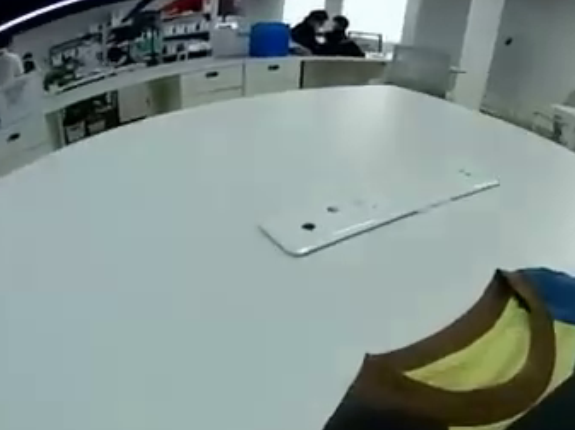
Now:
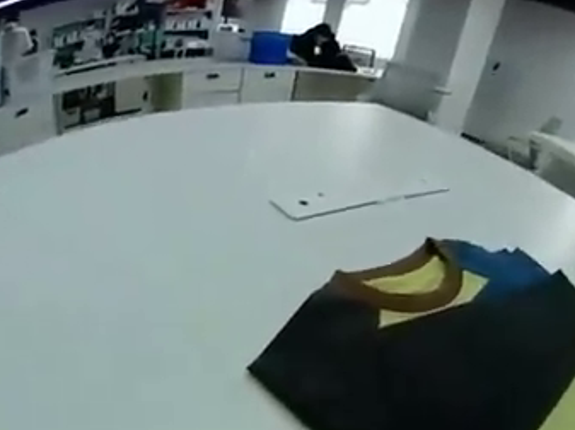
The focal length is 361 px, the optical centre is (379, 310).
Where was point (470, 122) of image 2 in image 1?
[488, 98]
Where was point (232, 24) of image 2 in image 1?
[231, 22]
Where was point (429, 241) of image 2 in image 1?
[499, 276]
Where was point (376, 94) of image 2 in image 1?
[388, 77]
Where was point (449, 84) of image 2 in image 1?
[463, 63]
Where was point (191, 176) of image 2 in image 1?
[159, 200]
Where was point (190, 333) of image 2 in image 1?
out of view
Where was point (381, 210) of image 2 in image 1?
[421, 226]
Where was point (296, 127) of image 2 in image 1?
[299, 118]
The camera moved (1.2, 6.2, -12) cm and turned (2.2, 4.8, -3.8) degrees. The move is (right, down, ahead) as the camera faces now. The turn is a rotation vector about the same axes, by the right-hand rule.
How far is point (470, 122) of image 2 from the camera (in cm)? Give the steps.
Same point in image 1: (488, 98)
Lens distortion: too large to triangulate
Depth ≈ 450.5 cm
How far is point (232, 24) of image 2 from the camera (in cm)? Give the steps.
Same point in image 1: (231, 22)
Lens distortion: too large to triangulate
Depth ≈ 360.1 cm
